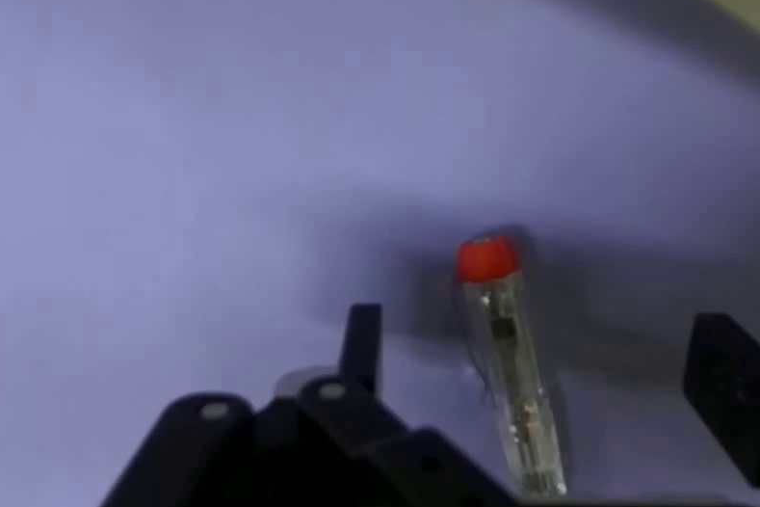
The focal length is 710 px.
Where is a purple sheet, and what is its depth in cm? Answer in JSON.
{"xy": [127, 153], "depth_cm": 18.0}
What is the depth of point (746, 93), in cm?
17.6
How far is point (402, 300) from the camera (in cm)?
18.8
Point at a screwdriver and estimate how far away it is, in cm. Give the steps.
Location: (515, 365)
Opposite edges: (482, 376), (537, 363)
Apparent size = sqrt((537 - 482)**2 + (376 - 363)**2) = 57 px
Actual size ~ 1.5 cm
Depth = focal length * actual size / apparent size = 710 * 1.5 / 57 = 18.7 cm
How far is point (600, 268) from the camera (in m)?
0.19
